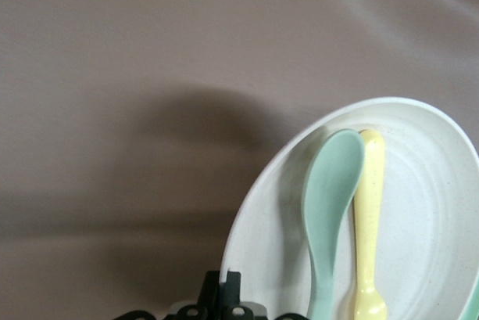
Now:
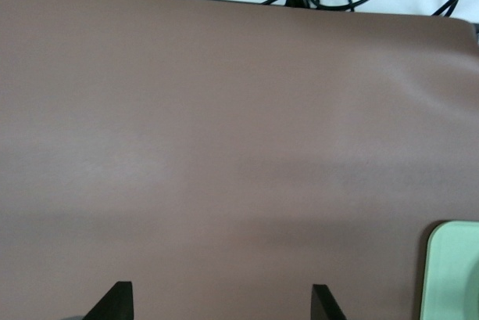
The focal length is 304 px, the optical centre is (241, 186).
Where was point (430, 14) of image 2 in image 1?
out of view
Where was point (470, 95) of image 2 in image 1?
[394, 8]
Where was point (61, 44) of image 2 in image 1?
out of view
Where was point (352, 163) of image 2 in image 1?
[230, 83]
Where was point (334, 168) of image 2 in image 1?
[200, 87]
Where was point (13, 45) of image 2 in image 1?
out of view
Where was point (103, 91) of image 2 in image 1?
out of view
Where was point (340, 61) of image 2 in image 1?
out of view
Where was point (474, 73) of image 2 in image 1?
out of view
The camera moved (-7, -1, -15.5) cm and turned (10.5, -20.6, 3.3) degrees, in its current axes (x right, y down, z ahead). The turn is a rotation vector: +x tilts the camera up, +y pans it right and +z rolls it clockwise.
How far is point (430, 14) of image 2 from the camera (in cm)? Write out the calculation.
Same point in image 1: out of view, so can't triangulate
Depth: about 40.6 cm
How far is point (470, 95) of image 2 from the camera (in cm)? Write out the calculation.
Same point in image 1: (394, 8)
Lens distortion: small
Without the rotation = (394, 8) rotated by (-10.5, 20.6, -3.3) degrees = (529, 26)
Disparity in y = 26 - 95 = -69 px
Pixels from centre = 26 - 186 = -160 px
Depth = (focal length * move down - pixels from centre * move ahead) / disparity = (304 * (-1) - (-160) * (-15.5)) / (-69) = (-304 - 2480) / (-69) = -2784 / (-69) = 40.3 cm
